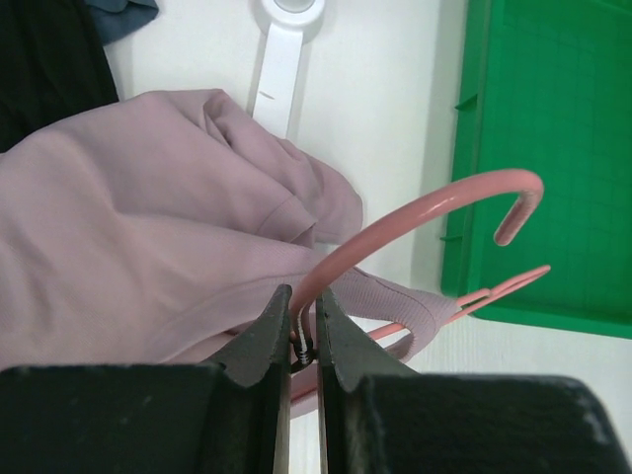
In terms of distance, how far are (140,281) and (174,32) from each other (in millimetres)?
206

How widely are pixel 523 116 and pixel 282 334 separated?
0.39 metres

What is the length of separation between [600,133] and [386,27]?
254 mm

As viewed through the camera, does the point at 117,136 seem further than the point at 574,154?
No

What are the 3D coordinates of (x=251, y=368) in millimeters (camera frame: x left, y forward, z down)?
(12, 74, 25)

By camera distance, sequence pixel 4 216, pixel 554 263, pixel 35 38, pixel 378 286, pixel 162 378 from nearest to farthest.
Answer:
pixel 162 378, pixel 378 286, pixel 4 216, pixel 35 38, pixel 554 263

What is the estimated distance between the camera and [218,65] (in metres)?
0.32

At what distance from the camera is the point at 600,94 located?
40.9 cm

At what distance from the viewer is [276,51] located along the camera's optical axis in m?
0.31

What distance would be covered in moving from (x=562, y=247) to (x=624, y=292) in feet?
0.28

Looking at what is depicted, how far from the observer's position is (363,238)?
0.352ft

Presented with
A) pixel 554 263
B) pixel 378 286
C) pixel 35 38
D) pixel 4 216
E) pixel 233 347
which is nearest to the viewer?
pixel 233 347

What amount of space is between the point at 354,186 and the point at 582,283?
0.826 ft

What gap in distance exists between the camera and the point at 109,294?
259mm

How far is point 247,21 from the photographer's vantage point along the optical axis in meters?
0.33

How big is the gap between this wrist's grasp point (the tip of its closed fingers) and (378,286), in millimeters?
55

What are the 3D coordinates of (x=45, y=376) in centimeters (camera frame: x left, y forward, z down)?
(2.4, 3.4, 1.2)

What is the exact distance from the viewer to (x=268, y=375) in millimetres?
71

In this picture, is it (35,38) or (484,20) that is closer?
(35,38)

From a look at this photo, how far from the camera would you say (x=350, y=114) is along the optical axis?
1.126ft

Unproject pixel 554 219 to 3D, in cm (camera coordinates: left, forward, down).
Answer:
(-23.7, 38.0, -2.0)

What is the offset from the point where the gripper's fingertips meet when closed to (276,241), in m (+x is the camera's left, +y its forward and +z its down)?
(0.023, 0.119, -0.019)

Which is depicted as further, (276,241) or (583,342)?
(583,342)

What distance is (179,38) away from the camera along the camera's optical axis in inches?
12.40

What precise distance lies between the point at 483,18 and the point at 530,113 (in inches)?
4.20

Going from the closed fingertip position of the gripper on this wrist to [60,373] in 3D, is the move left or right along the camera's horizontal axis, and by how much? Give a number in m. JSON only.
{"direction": "left", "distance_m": 0.019}

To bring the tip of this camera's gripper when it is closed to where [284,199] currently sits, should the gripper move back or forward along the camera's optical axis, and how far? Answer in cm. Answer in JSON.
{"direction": "forward", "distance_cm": 12.3}
